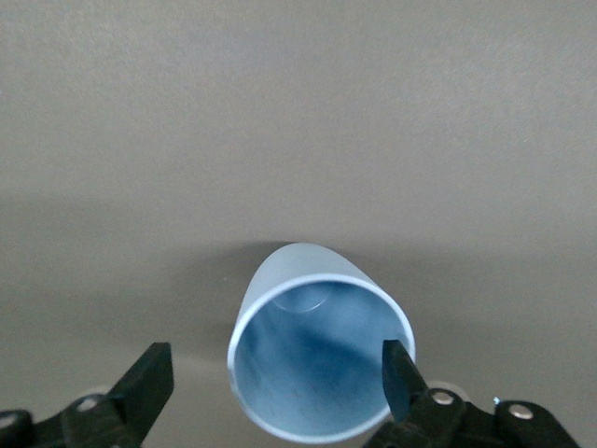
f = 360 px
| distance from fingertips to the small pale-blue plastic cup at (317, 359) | 5 cm |
